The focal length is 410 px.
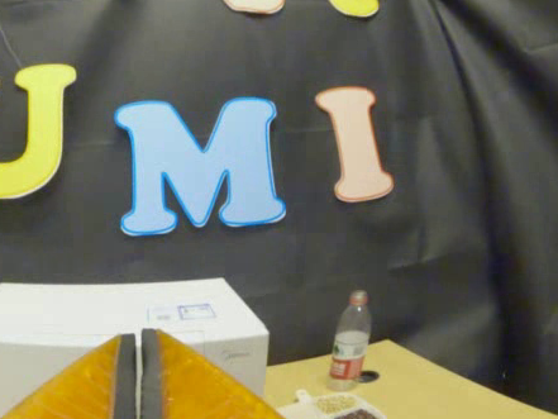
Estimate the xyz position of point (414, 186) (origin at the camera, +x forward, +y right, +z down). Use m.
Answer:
(1.097, 0.386, -0.056)

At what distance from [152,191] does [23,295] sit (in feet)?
1.21

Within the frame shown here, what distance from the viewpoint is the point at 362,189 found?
103.0 cm

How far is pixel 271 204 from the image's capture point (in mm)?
934

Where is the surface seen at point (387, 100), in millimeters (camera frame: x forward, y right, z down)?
(1093, 326, -325)

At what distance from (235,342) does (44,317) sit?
26.6 cm

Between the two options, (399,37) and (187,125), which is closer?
(187,125)

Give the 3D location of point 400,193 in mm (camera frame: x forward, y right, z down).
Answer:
(1075, 336, -38)

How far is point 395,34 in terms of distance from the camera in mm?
1137

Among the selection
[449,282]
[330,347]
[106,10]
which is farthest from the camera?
[449,282]

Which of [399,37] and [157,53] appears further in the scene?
[399,37]

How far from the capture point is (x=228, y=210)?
0.89 meters

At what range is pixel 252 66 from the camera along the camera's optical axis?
94.2 cm

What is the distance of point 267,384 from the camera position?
0.79 metres

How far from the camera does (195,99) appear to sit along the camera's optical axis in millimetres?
881

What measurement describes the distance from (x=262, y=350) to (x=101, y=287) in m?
0.35

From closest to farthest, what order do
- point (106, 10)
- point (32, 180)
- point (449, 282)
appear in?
point (32, 180)
point (106, 10)
point (449, 282)

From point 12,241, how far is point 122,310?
37.3 cm

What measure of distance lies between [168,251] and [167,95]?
1.307 ft

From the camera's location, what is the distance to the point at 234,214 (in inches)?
35.40

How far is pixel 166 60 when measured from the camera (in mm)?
861

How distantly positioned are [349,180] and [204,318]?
617mm

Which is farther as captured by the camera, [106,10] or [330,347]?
[330,347]
